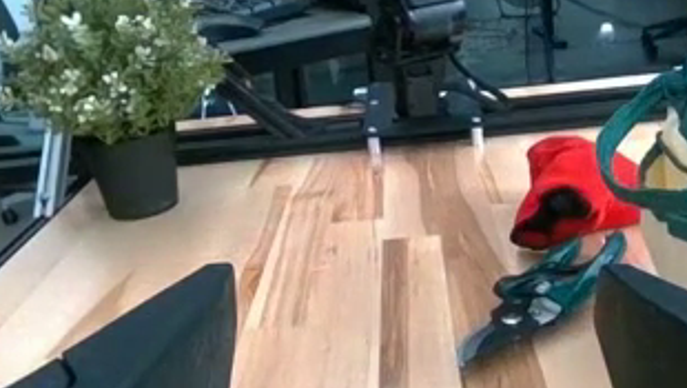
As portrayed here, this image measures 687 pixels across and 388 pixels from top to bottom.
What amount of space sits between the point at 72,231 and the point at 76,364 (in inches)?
24.12

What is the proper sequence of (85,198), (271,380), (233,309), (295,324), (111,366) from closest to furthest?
1. (111,366)
2. (233,309)
3. (271,380)
4. (295,324)
5. (85,198)

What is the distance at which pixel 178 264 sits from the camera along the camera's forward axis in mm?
563

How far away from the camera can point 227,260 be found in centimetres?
56.2

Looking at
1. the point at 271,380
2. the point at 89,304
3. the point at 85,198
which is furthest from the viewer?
the point at 85,198

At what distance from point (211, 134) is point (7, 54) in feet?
0.891

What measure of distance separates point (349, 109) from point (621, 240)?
0.438 meters

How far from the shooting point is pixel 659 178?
1.145 ft

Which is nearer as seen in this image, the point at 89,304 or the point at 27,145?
the point at 89,304

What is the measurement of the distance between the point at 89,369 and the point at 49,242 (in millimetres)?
605

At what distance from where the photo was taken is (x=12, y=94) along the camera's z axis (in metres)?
0.592

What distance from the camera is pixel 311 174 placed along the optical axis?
713 millimetres

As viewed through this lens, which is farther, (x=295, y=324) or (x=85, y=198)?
(x=85, y=198)

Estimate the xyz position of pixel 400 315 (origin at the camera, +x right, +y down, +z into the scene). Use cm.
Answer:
(3.6, 7.7, 45.9)

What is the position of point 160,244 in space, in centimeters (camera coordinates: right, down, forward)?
(-15.1, 4.1, 60.1)

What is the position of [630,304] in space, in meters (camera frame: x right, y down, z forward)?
(0.038, 0.015, 0.094)

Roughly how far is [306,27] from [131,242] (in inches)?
27.55

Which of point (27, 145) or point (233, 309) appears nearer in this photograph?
point (233, 309)

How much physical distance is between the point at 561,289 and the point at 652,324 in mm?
355

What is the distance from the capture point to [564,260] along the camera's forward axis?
454 mm

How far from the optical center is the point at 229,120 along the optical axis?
2.834ft

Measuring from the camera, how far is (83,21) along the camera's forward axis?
22.20 inches

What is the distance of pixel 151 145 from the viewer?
0.634 metres
